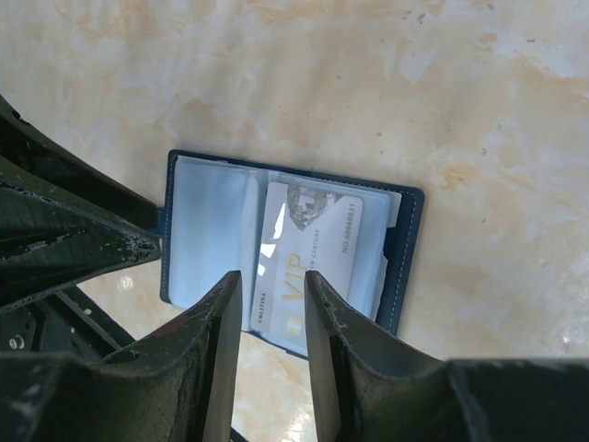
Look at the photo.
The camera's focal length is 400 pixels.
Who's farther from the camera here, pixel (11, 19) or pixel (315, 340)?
pixel (11, 19)
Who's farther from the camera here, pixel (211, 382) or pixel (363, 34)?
pixel (363, 34)
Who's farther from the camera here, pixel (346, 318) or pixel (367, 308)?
pixel (367, 308)
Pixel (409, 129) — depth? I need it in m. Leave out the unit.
0.191
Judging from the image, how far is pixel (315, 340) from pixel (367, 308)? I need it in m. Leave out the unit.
0.096
